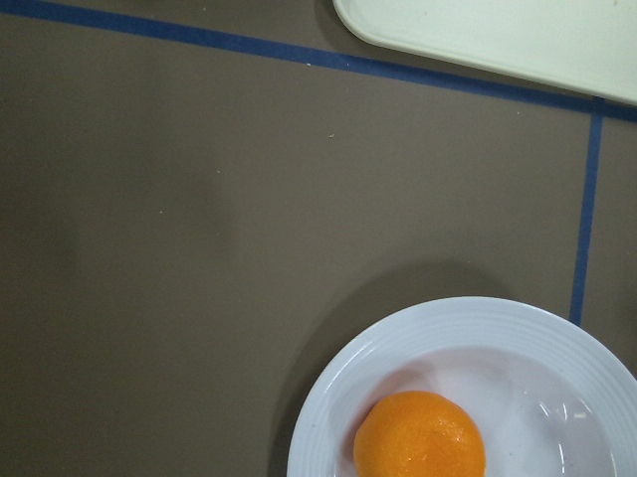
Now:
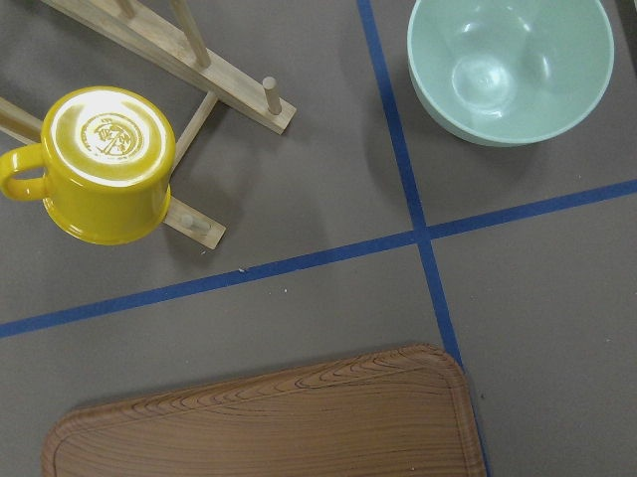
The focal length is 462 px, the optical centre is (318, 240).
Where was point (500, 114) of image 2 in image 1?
out of view
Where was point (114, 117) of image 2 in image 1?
out of view
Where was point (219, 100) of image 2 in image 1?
out of view
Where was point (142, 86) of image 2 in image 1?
out of view
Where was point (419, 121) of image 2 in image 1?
out of view
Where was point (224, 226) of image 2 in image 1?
out of view
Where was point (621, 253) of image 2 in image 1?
[211, 115]
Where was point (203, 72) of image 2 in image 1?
out of view
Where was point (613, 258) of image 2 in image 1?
[199, 117]
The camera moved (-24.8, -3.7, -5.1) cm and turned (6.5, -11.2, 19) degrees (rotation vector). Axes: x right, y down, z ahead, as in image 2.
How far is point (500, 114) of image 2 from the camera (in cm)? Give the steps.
In image 1: out of view, so can't triangulate
Estimated depth ~ 33.6 cm
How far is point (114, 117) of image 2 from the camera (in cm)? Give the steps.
In image 1: out of view, so can't triangulate
Estimated depth ~ 25.0 cm
